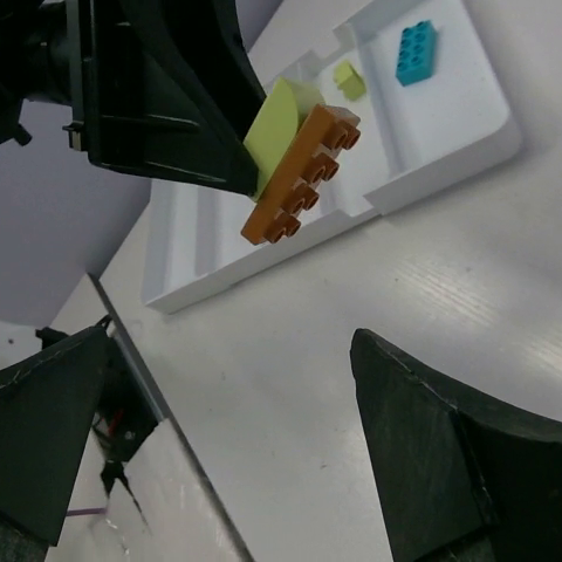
the teal brick at (x=415, y=52)_width ... 3.8 centimeters.
direct distance the brown brick at (x=303, y=176)–the teal brick at (x=415, y=52) ... 39.1 centimeters.
distance from camera to the brown brick at (x=303, y=176) ... 17.7 centimeters.
the teal brick at (x=415, y=52) real-world length ... 6.7 centimeters.
